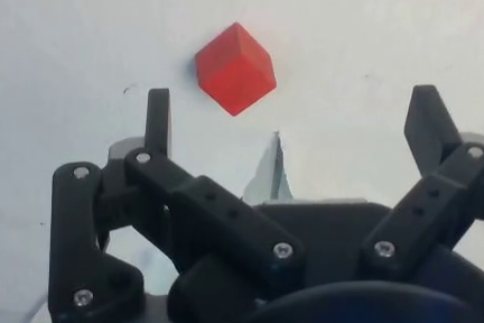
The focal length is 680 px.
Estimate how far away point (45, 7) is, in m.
0.582
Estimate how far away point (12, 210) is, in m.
0.749
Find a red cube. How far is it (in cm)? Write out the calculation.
Location: (234, 70)
Opposite edges: (211, 41), (258, 100)
Apparent span = √((258 − 211)² + (100 − 41)²) = 75 px
Actual span ≈ 6.7 cm
Distance = focal length × actual span ÷ apparent span = 680 × 6.7 ÷ 75 = 60.7 cm
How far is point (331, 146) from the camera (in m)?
0.704
